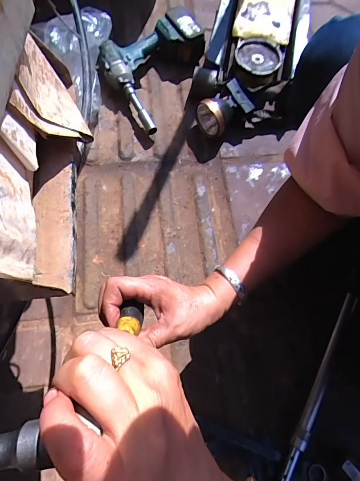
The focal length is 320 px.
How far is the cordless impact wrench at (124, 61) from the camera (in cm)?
72.0
